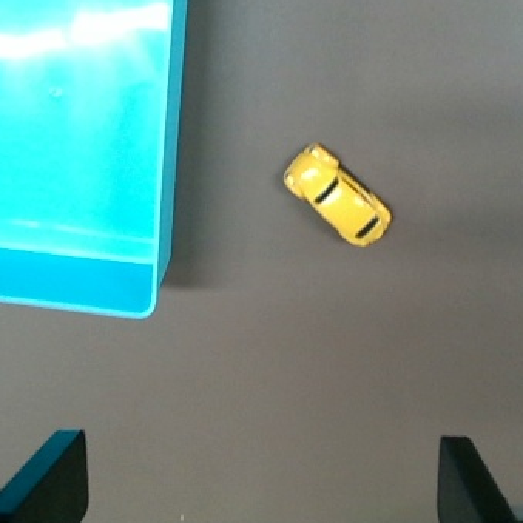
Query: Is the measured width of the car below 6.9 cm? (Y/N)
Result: Y.
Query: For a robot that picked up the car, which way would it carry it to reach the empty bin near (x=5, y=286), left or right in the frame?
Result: Left.
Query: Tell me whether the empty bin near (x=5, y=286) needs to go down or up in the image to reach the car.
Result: Up.
